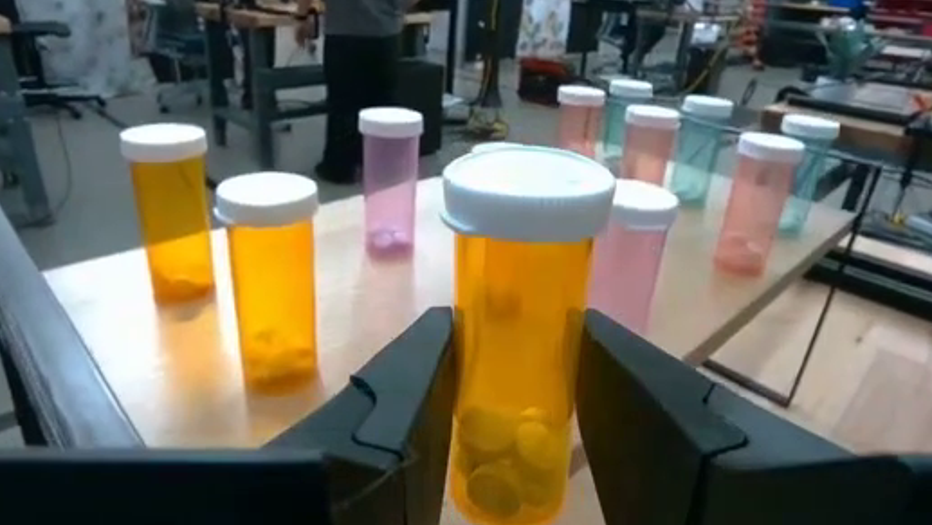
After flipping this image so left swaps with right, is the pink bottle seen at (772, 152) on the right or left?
left

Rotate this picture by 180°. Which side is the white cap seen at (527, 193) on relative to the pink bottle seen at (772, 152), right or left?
right

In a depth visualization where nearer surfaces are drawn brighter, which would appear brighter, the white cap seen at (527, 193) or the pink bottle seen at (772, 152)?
the white cap

